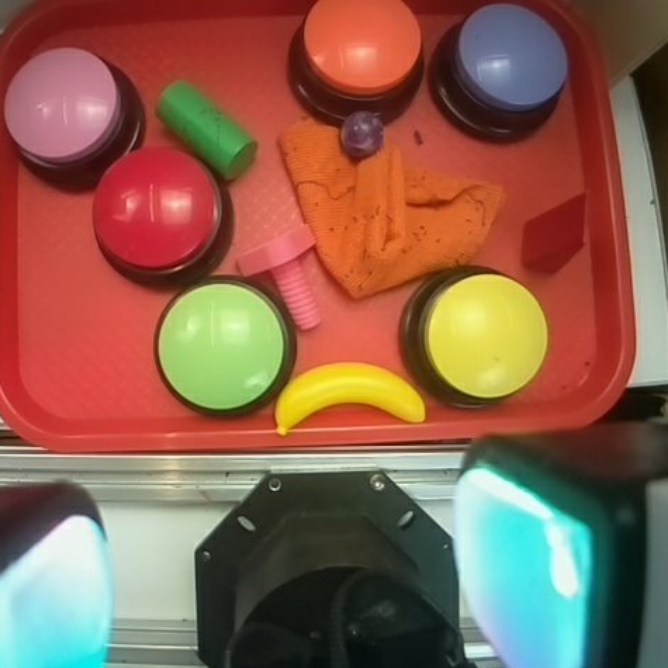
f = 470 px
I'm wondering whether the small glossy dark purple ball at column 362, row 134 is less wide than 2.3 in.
yes

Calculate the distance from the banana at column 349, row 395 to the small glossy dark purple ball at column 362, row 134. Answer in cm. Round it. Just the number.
15

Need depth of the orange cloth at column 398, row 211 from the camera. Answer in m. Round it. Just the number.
0.26

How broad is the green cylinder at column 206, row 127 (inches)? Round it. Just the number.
1

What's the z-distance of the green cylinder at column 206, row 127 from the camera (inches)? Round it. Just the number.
11

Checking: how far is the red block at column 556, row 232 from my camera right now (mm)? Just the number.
267

